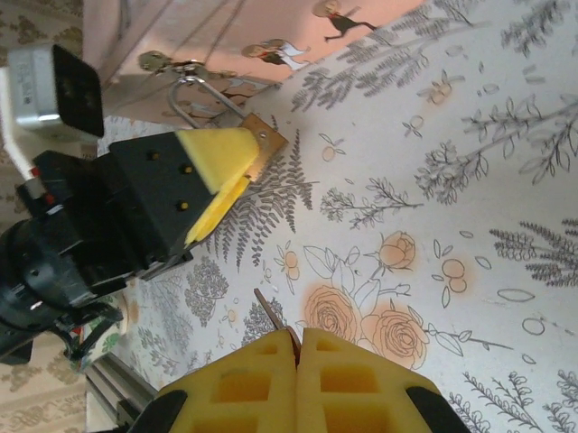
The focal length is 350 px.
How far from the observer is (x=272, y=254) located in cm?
22.7

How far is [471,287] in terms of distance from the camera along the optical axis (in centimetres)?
13.5

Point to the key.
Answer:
(275, 317)

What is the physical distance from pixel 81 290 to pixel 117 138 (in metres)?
0.41

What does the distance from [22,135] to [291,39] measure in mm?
140

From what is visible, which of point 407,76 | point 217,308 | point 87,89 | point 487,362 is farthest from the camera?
point 217,308

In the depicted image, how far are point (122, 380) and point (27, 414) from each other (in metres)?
0.24

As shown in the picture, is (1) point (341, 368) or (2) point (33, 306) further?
(2) point (33, 306)

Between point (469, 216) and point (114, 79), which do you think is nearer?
point (469, 216)

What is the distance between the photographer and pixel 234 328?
0.850 feet

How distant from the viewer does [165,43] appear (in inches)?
6.59

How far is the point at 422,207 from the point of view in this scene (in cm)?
15.1

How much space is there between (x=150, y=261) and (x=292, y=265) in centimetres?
8.1

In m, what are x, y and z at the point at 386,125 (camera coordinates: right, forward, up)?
(0.045, 0.165, 0.042)

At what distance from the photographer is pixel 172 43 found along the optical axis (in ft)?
0.55

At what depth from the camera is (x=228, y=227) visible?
0.27m

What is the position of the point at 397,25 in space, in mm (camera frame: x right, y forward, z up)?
(49, 161, 88)

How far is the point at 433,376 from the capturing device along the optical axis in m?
0.14
